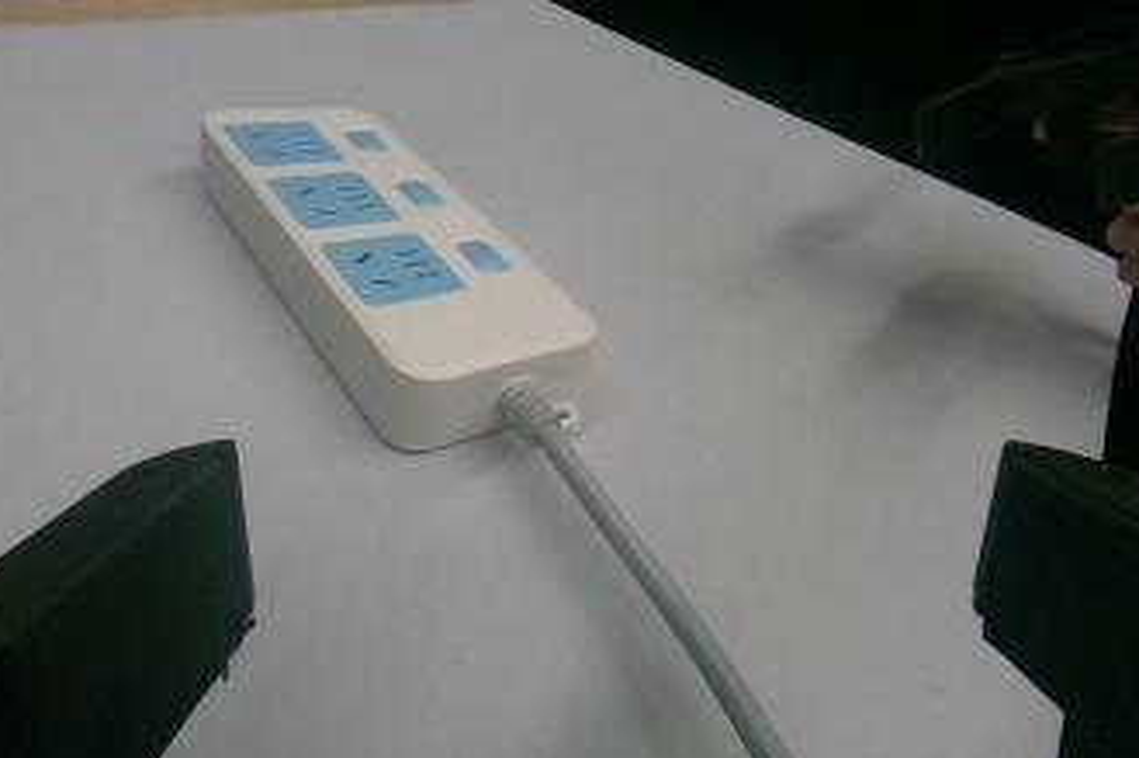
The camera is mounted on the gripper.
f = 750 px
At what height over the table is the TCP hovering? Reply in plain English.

The tool tip's height over the table is 0.078 meters.

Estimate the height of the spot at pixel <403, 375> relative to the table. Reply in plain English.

The spot at pixel <403, 375> is 0.027 meters above the table.

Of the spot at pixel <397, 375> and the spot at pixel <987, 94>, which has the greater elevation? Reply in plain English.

Of the spot at pixel <397, 375> and the spot at pixel <987, 94>, the spot at pixel <987, 94> is higher.

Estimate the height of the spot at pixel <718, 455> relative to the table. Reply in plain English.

The spot at pixel <718, 455> is 0.000 meters above the table.

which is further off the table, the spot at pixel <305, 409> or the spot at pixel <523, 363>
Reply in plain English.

Of the spot at pixel <305, 409> and the spot at pixel <523, 363>, the spot at pixel <523, 363> is higher.

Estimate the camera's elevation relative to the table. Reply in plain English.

The camera is 0.155 meters above the table.

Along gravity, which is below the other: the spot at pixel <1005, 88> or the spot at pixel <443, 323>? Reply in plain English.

Of the spot at pixel <1005, 88> and the spot at pixel <443, 323>, the spot at pixel <443, 323> is lower.

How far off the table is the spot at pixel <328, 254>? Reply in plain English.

Relative to the table, the height of the spot at pixel <328, 254> is 0.028 meters.

